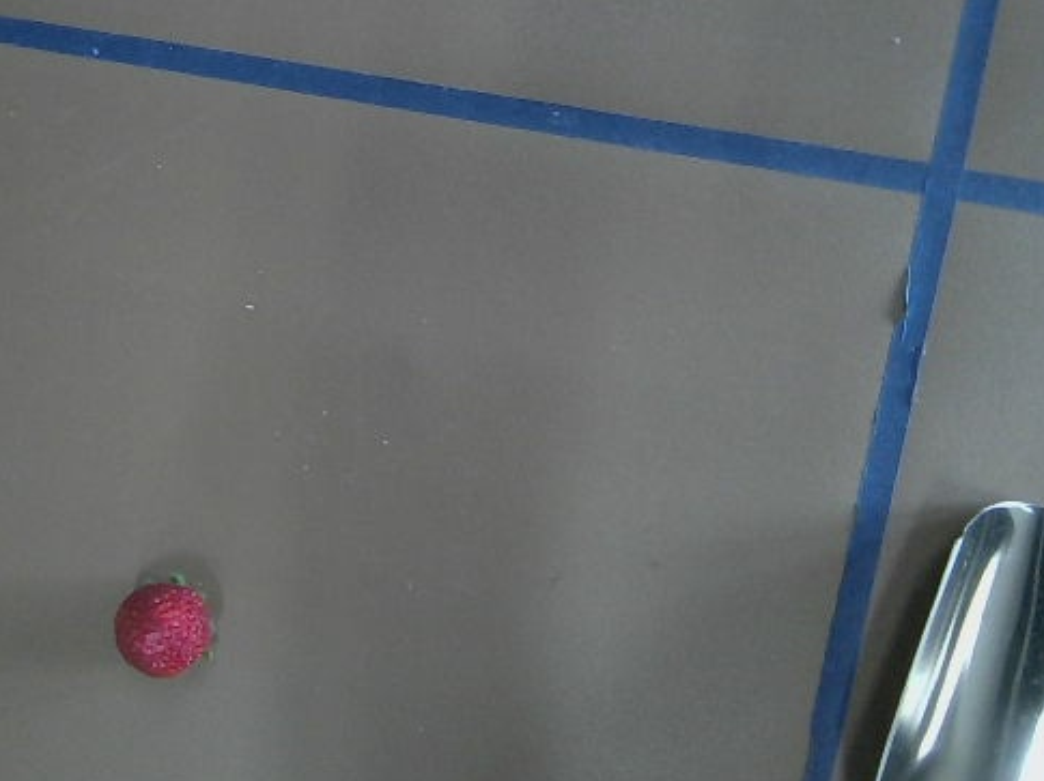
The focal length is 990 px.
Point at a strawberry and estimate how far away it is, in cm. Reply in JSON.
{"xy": [162, 622], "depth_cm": 32.5}
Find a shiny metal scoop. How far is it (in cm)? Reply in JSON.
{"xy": [991, 760], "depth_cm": 29.6}
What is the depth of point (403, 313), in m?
0.34
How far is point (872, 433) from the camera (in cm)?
31.5
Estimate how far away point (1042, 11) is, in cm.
30.7
